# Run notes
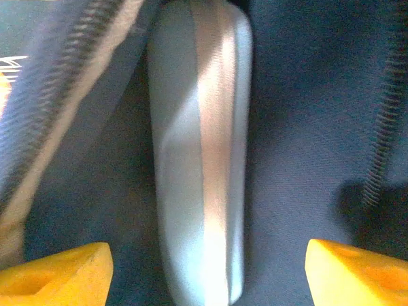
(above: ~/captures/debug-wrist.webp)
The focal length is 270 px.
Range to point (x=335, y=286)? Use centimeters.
Around 7.4 centimeters.
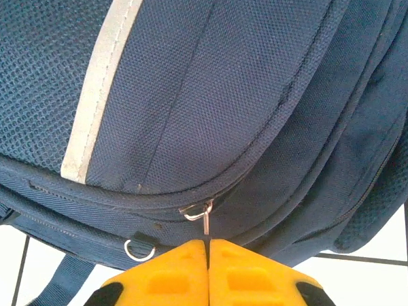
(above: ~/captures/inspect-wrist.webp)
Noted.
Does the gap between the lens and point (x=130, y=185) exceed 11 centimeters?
No.
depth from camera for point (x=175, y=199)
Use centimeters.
Around 8.5 centimeters.
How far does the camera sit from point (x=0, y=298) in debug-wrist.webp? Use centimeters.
Around 5.8 centimeters.
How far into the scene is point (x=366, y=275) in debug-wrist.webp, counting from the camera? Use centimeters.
Around 6.5 centimeters.
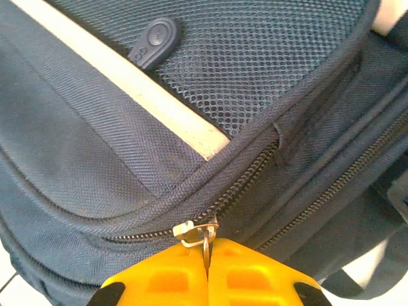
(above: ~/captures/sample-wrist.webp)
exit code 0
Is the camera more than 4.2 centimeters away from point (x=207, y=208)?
Yes.
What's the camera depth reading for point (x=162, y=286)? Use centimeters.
Around 7.0 centimeters.
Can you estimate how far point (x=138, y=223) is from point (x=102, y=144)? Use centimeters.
Around 3.3 centimeters.
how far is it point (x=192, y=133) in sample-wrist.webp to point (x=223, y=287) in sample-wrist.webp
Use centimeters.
Around 4.3 centimeters.
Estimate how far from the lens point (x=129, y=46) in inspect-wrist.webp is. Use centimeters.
Around 7.3 centimeters.
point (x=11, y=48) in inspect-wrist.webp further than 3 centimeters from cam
Yes.
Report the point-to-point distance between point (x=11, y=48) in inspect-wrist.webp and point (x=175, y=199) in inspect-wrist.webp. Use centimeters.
Around 6.2 centimeters.
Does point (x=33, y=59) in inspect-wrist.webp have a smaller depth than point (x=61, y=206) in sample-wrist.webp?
Yes.
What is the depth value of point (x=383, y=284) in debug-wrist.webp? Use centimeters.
Around 7.1 centimeters.
